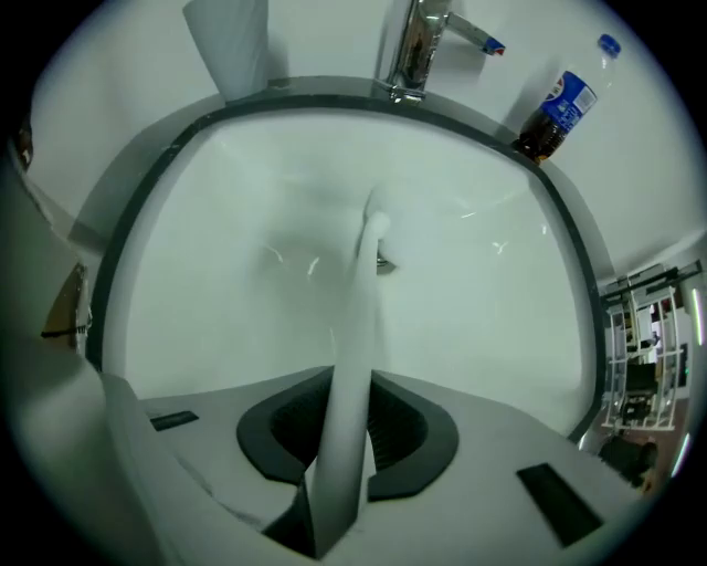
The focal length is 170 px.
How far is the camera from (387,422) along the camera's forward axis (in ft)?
0.228

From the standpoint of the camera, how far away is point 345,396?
8.6 cm

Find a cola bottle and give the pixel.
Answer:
[558,112]

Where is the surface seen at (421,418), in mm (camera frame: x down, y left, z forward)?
(50, -25, 50)

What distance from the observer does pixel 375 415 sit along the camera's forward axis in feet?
0.264

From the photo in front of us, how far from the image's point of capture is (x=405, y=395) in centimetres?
6.8

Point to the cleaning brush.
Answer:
(359, 322)

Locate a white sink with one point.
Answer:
(222,278)

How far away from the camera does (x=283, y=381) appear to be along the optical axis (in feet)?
0.263

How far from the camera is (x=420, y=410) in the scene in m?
0.054

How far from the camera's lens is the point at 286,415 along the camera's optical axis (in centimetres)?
5.4

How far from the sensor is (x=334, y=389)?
0.294ft

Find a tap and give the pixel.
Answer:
(414, 50)
